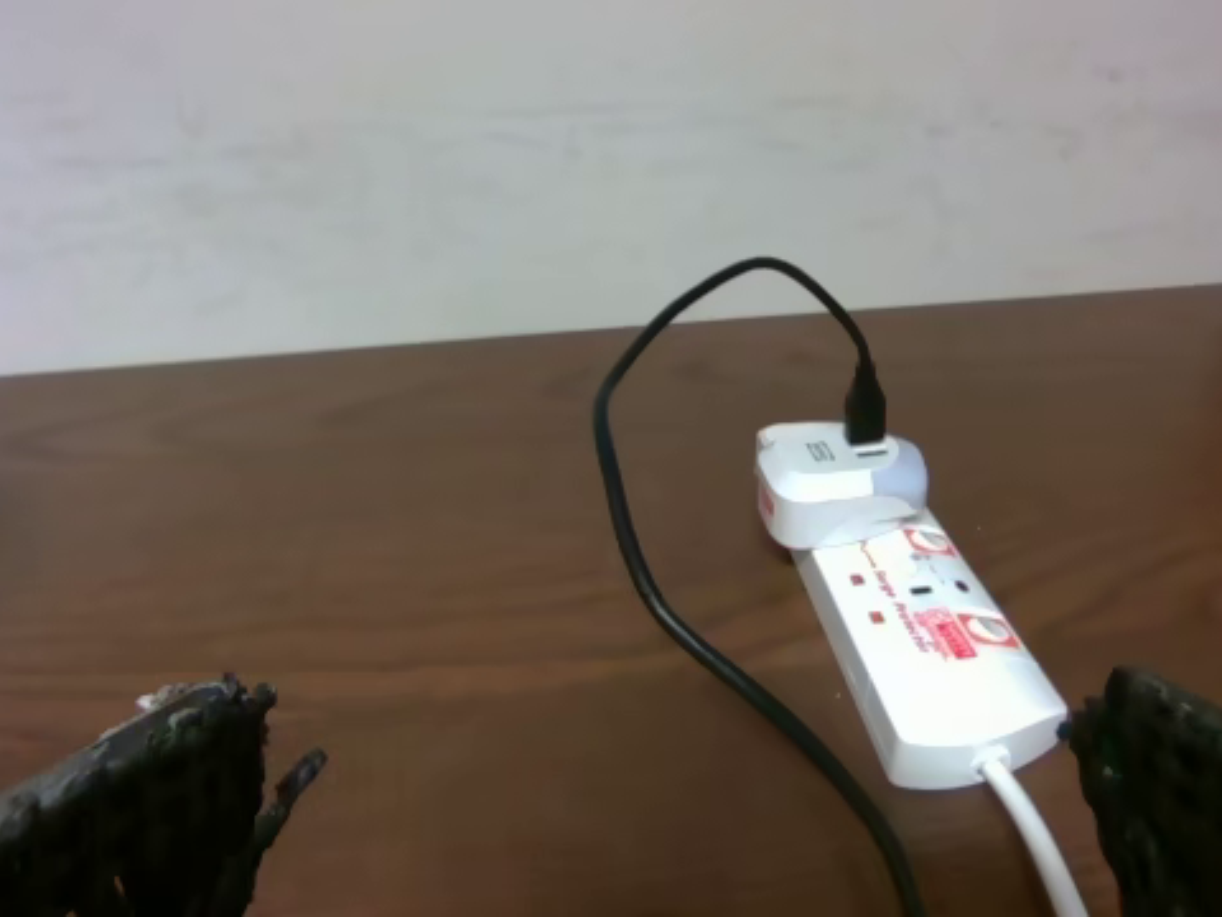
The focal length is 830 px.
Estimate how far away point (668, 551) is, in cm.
39.5
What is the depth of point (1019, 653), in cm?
30.1
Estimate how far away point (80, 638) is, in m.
0.360
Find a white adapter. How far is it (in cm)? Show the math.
Position in the image: (843, 487)
Endpoints: (759, 486), (925, 486)
Apparent size = 925 - 759 = 166 px
True size: about 7.1 cm
Depth = focal length * true size / apparent size = 830 * 7.1 / 166 = 35.5 cm
